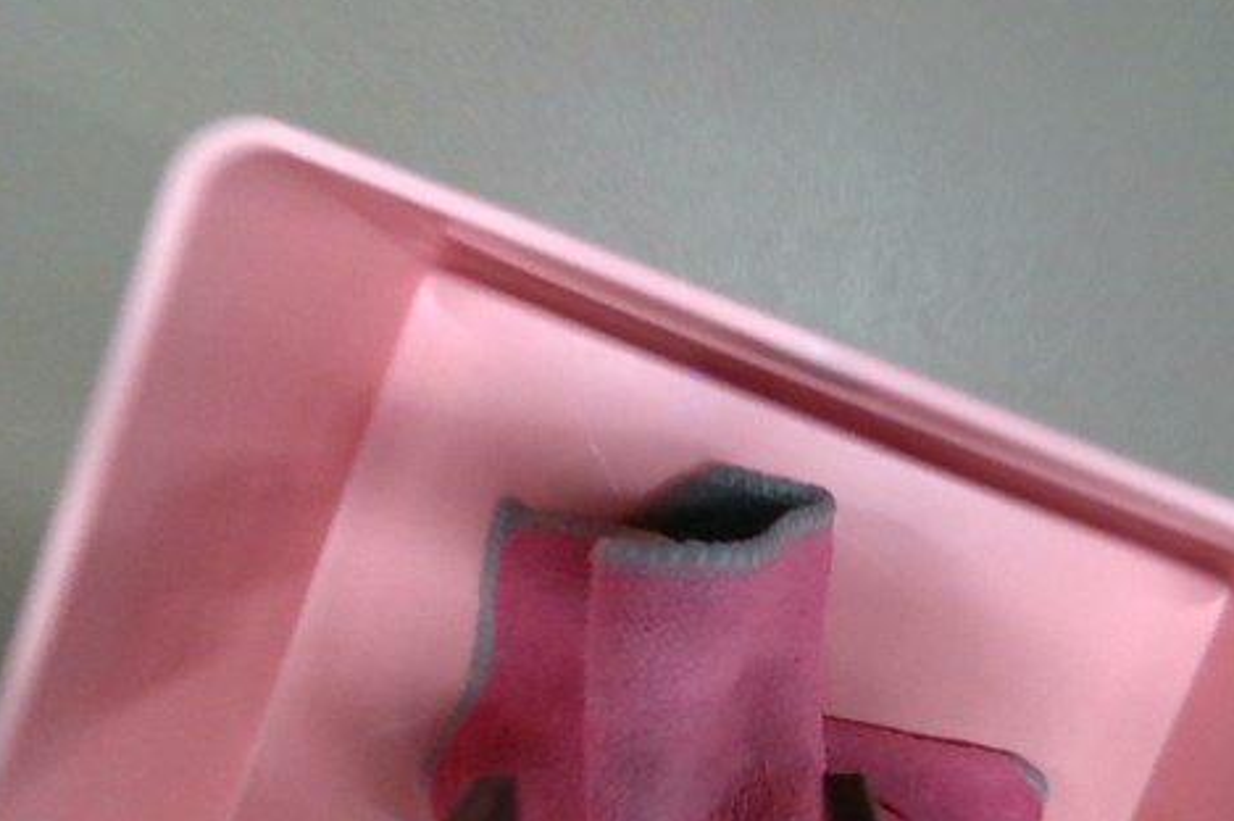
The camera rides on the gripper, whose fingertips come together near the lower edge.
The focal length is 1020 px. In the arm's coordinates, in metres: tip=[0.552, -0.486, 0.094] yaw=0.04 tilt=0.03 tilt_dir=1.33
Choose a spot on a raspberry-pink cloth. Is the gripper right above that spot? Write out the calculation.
Raspberry-pink cloth: at (645, 682)
Spot straight below the gripper: (675, 773)
Offset right in the picture ≈ -0.005 m
Offset up in the picture ≈ 0.017 m
Picture right, in the arm's axes = (cos(yaw), sin(yaw)) = (cos(0.04), sin(0.04)) = (0.999, 0.040)
Picture up, in the arm's axes = (-sin(yaw), cos(yaw)) = (-0.040, 0.999)
Move = offset right × picture right + offset up × picture up = -0.005 × (0.999, 0.040) + 0.017 × (-0.040, 0.999) = (-0.006, 0.017) m
New position = tip + move = (0.552, -0.486) + (-0.006, 0.017) = (0.546, -0.469) m
Distance to move = √((-0.006)² + 0.017²) = 0.018 m
Lined up (within 0.02 m)? 0.018 < 0.02, so yes
